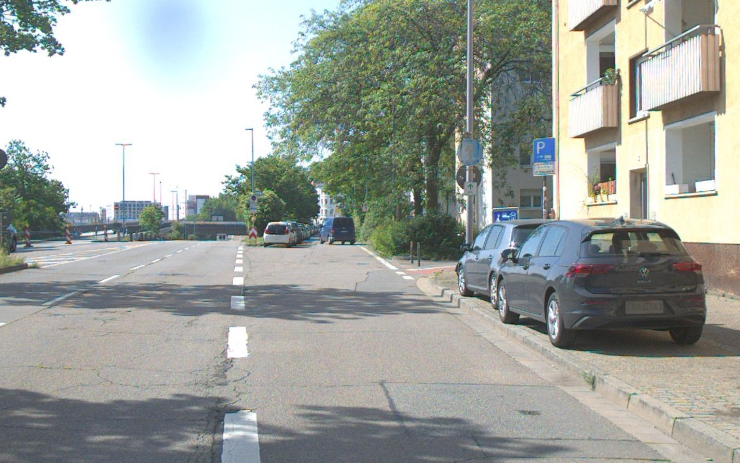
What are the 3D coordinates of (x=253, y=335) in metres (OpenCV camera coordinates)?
(-1.57, 1.33, 12.55)

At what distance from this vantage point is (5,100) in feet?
75.3

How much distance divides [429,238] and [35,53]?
21329 millimetres

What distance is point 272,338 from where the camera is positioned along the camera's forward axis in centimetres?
1226

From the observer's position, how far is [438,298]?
62.2ft

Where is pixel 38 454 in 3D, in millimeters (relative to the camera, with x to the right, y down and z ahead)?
(-2196, 1407, 6171)

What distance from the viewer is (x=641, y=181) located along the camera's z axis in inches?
861

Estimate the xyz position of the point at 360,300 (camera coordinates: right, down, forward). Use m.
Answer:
(-0.20, 1.28, 18.31)

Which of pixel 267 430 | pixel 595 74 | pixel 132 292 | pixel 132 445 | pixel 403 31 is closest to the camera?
pixel 132 445

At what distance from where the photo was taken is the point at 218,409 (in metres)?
7.72

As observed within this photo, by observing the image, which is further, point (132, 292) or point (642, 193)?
point (642, 193)

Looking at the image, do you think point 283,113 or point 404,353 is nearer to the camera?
point 404,353

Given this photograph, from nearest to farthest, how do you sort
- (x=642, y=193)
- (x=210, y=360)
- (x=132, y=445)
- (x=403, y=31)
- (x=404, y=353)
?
(x=132, y=445)
(x=210, y=360)
(x=404, y=353)
(x=642, y=193)
(x=403, y=31)

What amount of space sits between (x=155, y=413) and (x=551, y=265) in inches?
224

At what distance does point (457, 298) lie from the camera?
18.8 meters

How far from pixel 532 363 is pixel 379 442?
4456 mm

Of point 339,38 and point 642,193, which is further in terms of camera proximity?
point 339,38

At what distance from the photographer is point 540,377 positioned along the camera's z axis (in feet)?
31.6

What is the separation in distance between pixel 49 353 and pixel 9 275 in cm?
1463

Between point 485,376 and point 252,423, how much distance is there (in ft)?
11.0

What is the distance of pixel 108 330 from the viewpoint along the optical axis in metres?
12.9

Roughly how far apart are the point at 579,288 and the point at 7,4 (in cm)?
1689

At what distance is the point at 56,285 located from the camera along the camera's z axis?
70.2 ft
